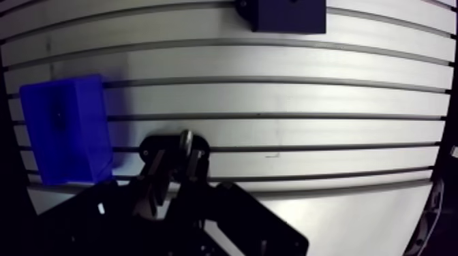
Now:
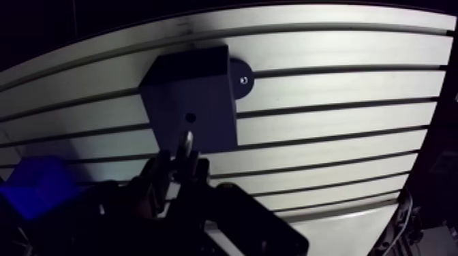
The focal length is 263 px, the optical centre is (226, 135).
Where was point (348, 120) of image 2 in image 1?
[392, 67]
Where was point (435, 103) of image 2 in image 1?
[452, 68]
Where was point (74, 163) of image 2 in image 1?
[118, 86]
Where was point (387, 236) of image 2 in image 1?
[421, 229]
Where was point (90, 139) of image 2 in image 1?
[154, 53]
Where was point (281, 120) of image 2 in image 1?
[342, 56]
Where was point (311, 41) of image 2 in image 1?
out of view
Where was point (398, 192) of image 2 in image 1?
[431, 170]
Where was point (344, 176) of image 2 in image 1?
[389, 134]
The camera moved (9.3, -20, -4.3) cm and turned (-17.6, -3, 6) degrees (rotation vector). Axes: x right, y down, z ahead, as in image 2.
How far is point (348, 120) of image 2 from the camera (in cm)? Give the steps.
Same point in image 1: (392, 67)
Lens distortion: too large to triangulate
Depth ≈ 30.7 cm
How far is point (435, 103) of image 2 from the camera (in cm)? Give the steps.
Same point in image 1: (452, 68)
Lens distortion: too large to triangulate
Depth ≈ 28.5 cm
